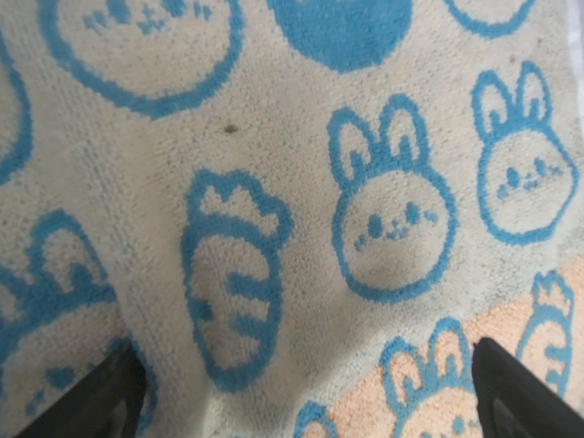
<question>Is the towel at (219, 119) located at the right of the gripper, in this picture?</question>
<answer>No.</answer>
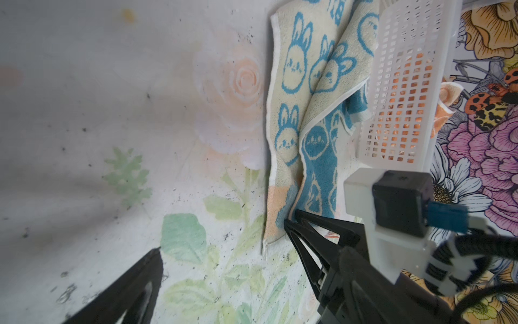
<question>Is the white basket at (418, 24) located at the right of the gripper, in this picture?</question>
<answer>Yes.</answer>
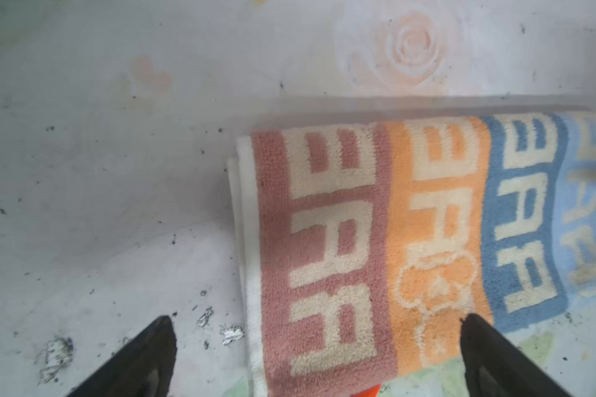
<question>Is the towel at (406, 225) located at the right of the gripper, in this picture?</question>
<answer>Yes.</answer>
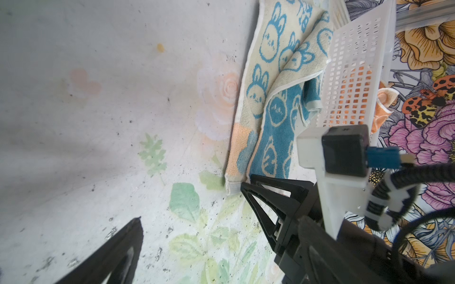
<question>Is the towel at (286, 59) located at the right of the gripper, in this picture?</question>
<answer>Yes.</answer>
